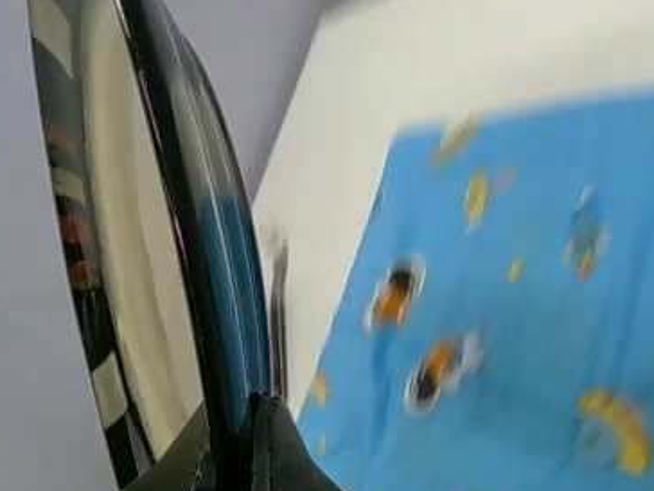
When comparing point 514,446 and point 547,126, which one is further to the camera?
point 547,126

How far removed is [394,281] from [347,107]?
263 mm

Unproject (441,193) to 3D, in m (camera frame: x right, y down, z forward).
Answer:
(0.089, -0.040, 0.575)

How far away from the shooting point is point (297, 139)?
33.48 inches

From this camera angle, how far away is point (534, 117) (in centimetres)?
52.3

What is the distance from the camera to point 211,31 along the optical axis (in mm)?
873

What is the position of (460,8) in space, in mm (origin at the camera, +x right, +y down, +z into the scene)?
(118, -209, 664)

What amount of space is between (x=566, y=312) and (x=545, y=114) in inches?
6.14

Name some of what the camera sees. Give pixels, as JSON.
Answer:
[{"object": "plate", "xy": [142, 204]}]

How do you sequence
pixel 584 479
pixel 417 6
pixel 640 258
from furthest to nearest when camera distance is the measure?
pixel 417 6 → pixel 640 258 → pixel 584 479

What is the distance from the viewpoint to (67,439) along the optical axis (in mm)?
802

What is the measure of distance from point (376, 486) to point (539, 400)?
146mm

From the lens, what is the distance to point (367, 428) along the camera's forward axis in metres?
0.532

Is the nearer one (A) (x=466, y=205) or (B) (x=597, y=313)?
(B) (x=597, y=313)

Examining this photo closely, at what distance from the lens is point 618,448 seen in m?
0.365

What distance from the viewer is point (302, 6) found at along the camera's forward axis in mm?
910

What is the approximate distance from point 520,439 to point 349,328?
217mm

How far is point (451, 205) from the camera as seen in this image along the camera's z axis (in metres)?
0.558
